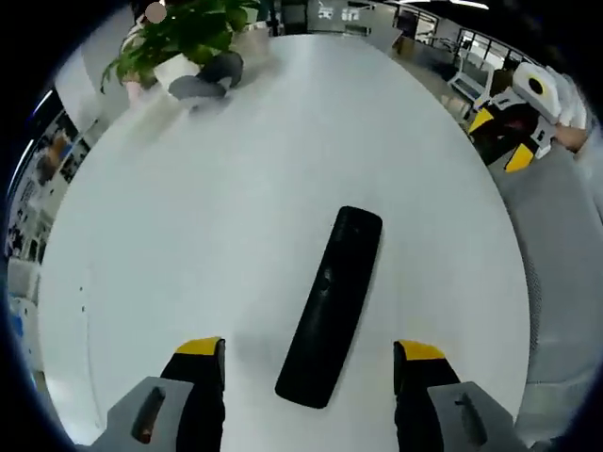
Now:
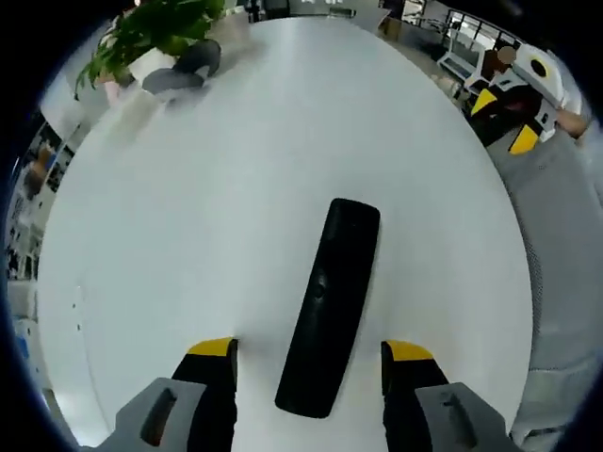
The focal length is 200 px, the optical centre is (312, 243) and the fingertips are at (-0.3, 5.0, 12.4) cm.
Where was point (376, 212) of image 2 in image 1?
[379, 220]
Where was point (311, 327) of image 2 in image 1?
[315, 320]
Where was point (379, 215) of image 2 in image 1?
[381, 223]
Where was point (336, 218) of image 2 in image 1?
[344, 224]
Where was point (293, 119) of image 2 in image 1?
[307, 133]
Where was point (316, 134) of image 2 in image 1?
[327, 148]
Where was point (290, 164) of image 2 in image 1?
[302, 174]
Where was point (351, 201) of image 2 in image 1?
[358, 209]
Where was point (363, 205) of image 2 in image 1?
[368, 213]
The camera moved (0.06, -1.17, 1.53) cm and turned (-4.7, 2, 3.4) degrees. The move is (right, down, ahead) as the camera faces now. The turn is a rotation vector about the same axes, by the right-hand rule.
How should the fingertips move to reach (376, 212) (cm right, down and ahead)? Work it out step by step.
In image 1: (379, 220)
Lens distortion: small
Without the rotation = (379, 220) rotated by (4.7, -2, -3.4) degrees = (370, 200)
Shift in y = 200 - 212 = -12 px
Pixels from centre = 200 - 243 = -43 px
Depth = (focal length * move down - pixels from centre * move ahead) / shift = (200 * (-1.17) - (-43) * 1.53) / (-12) = (-234 - (-65.79)) / (-12) = -168.21 / (-12) = 14.0 cm
Right of the camera ~ 4.7 cm
Down from the camera ~ -2.3 cm
Offset = (right, down, depth) - fingertips = (4.7, -2.3, 14.0) - (-0.3, 5.0, 12.4) = (5.0, -7.3, 1.6) cm
Between the fingers? no
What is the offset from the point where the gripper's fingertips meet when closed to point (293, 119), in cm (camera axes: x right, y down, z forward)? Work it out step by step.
In image 1: (307, 133)
Lens distortion: too large to triangulate
Depth by eye ~ 18.1 cm
Right of the camera ~ -2.0 cm
Down from the camera ~ -13.2 cm
Offset = (right, down, depth) - fingertips = (-2.0, -13.2, 18.1) - (-0.3, 5.0, 12.4) = (-1.7, -18.2, 5.7) cm
Between the fingers? no
